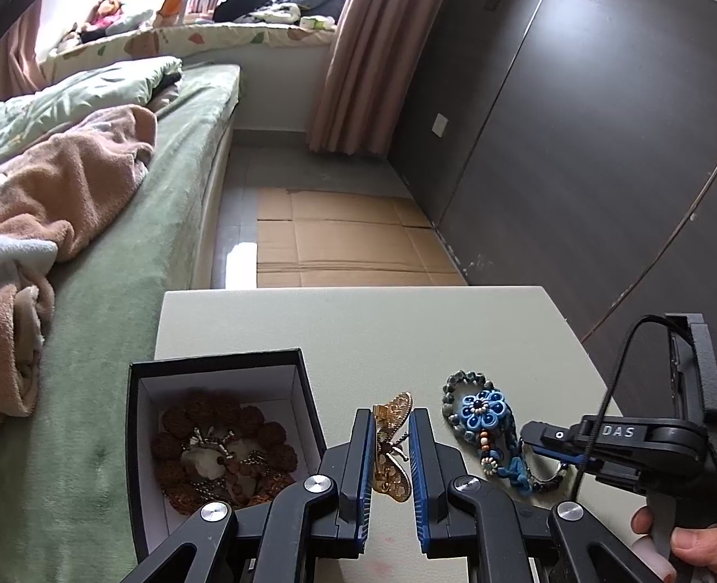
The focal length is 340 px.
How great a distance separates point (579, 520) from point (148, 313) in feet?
1.030

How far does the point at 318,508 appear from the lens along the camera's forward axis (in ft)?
0.232

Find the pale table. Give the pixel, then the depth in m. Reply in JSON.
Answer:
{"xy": [387, 334], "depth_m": 0.295}

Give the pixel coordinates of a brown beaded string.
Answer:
(211, 422)

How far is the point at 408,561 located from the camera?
0.527ft

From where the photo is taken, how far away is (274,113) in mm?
1497

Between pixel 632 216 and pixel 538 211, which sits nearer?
pixel 632 216

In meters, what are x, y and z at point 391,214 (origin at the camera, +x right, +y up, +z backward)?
(0.129, 0.318, -1.354)

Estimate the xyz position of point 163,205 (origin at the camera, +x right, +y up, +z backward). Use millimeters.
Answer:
(-251, 116, -375)

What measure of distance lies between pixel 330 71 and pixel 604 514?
1.624m

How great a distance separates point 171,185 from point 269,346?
1.048 feet

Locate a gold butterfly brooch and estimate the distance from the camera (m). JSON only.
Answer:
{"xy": [393, 480], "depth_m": 0.107}

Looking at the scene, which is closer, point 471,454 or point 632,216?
point 471,454

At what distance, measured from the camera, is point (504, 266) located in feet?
3.129

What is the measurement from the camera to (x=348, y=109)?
1441mm

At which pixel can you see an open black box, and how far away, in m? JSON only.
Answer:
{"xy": [222, 362], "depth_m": 0.180}

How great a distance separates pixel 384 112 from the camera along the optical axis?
1.501 metres

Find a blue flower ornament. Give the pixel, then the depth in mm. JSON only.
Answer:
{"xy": [483, 411], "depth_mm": 234}

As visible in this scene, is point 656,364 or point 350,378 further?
point 656,364

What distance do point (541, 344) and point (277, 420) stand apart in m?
0.285

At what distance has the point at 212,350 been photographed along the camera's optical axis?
0.243 m

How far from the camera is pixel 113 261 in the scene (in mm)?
283

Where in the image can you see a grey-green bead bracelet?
(455, 389)
